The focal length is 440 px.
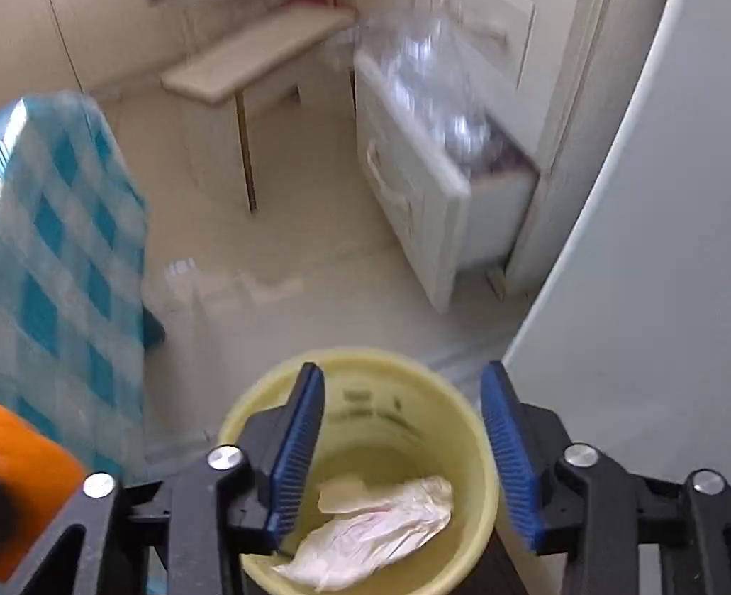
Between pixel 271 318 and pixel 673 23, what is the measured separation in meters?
0.65

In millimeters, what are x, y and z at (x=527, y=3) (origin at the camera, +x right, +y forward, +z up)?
(145, 315, 269)

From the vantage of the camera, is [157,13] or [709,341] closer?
[709,341]

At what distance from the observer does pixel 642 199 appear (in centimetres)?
13.2

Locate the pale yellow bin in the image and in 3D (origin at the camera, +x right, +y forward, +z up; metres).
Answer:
[454,432], at (0.077, 0.369, -0.120)

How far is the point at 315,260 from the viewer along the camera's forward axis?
73.3cm

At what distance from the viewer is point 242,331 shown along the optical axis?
26.20 inches

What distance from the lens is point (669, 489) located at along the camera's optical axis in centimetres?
6.9

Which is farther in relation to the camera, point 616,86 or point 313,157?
point 313,157

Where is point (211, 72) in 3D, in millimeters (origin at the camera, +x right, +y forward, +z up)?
(-268, 634, 372)

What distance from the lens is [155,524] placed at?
0.226 feet

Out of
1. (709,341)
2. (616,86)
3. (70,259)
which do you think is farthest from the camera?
(70,259)

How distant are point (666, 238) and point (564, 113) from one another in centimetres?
28.5

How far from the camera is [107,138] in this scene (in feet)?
1.69

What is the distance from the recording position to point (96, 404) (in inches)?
13.29

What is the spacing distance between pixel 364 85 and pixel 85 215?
0.41m

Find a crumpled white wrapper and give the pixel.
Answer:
(376, 531)

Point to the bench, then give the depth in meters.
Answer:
(250, 55), 0.660 meters

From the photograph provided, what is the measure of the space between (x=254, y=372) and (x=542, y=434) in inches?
22.98

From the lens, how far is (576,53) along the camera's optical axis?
0.30 metres
